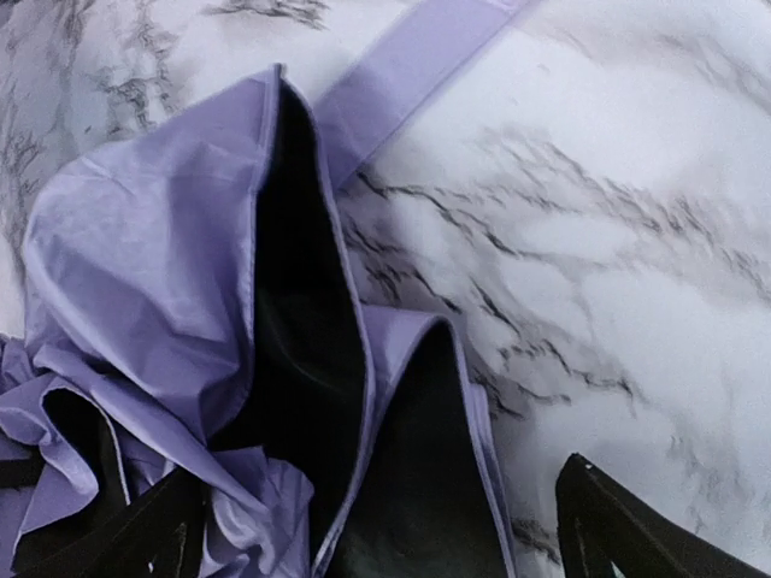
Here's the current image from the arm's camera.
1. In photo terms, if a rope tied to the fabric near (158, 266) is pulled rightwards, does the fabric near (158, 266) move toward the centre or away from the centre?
toward the centre
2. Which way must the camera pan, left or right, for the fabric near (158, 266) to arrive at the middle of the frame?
left
